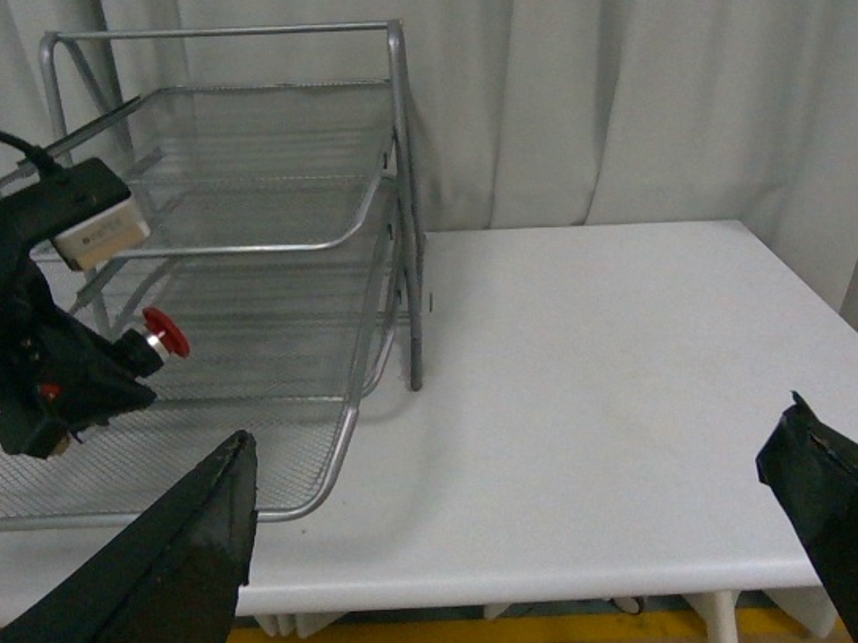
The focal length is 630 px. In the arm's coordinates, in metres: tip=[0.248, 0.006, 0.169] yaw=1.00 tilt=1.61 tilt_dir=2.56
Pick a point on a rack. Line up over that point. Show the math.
Rack: pixel (394, 142)
Going straight down, the gripper lands: below the image
Gap right in the image ~ -0.042 m
Gap up in the image ~ 0.380 m
Image right, in the arm's axes = (cos(yaw), sin(yaw)) = (cos(1.00), sin(1.00)) = (0.540, 0.841)
Image up, in the arm's axes = (-sin(yaw), cos(yaw)) = (-0.841, 0.540)
Move = gap right * image right + gap up * image up = -0.042 * (0.540, 0.841) + 0.380 * (-0.841, 0.540) = (-0.342, 0.170) m
Target = tip + move = (0.248, 0.006) + (-0.342, 0.170) = (-0.094, 0.176) m
Length of the move = sqrt((-0.342)**2 + 0.170**2) = 0.382 m
Lined up before the move (within 0.02 m)? 0.382 >= 0.02, so no
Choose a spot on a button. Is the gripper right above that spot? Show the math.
Button: pixel (163, 329)
Going straight down, the gripper lands: below the image
Gap right in the image ~ -0.171 m
Gap up in the image ~ 0.233 m
Image right, in the arm's axes = (cos(yaw), sin(yaw)) = (cos(1.00), sin(1.00)) = (0.540, 0.841)
Image up, in the arm's axes = (-sin(yaw), cos(yaw)) = (-0.841, 0.540)
Move = gap right * image right + gap up * image up = -0.171 * (0.540, 0.841) + 0.233 * (-0.841, 0.540) = (-0.288, -0.018) m
Target = tip + move = (0.248, 0.006) + (-0.288, -0.018) = (-0.040, -0.012) m
Length of the move = sqrt((-0.288)**2 + (-0.018)**2) = 0.289 m
Lined up (within 0.02 m)? 0.289 >= 0.02, so no
